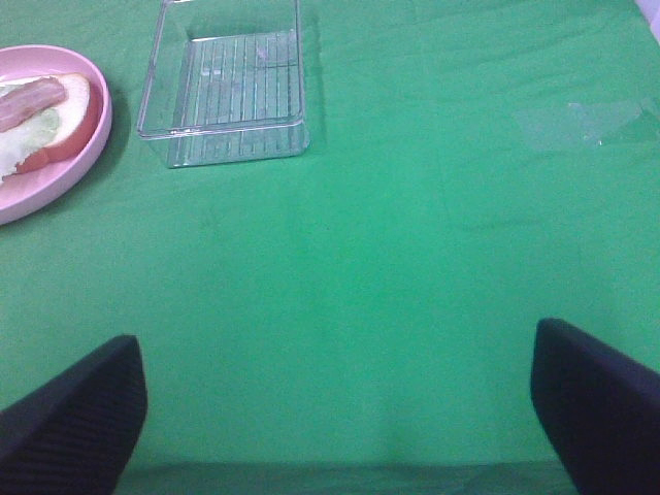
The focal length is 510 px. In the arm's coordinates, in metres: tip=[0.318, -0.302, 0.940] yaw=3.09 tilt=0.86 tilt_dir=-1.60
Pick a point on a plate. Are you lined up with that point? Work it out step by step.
Plate: at (26, 193)
Where the gripper would land if it went straight down: (328, 452)
Error right in the picture ≈ -0.245 m
Error up in the picture ≈ 0.198 m
Picture right, in the arm's axes = (cos(yaw), sin(yaw)) = (cos(3.09), sin(3.09)) = (-0.999, 0.052)
Picture up, in the arm's axes = (-sin(yaw), cos(yaw)) = (-0.052, -0.999)
Move = error right * picture right + error up * picture up = -0.245 * (-0.999, 0.052) + 0.198 * (-0.052, -0.999) = (0.234, -0.211) m
New position = tip + move = (0.318, -0.302) + (0.234, -0.211) = (0.552, -0.513) m
Length of the move = sqrt(0.234^2 + (-0.211)^2) = 0.315 m
Lined up (within 0.02 m)? 0.315 >= 0.02, so no
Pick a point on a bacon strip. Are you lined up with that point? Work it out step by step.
Bacon strip: at (42, 93)
Where the gripper would land if it went straight down: (328, 452)
Error right in the picture ≈ -0.246 m
Error up in the picture ≈ 0.290 m
Picture right, in the arm's axes = (cos(yaw), sin(yaw)) = (cos(3.09), sin(3.09)) = (-0.999, 0.052)
Picture up, in the arm's axes = (-sin(yaw), cos(yaw)) = (-0.052, -0.999)
Move = error right * picture right + error up * picture up = -0.246 * (-0.999, 0.052) + 0.290 * (-0.052, -0.999) = (0.231, -0.303) m
New position = tip + move = (0.318, -0.302) + (0.231, -0.303) = (0.549, -0.605) m
Length of the move = sqrt(0.231^2 + (-0.303)^2) = 0.381 m
Lined up (within 0.02 m)? 0.381 >= 0.02, so no
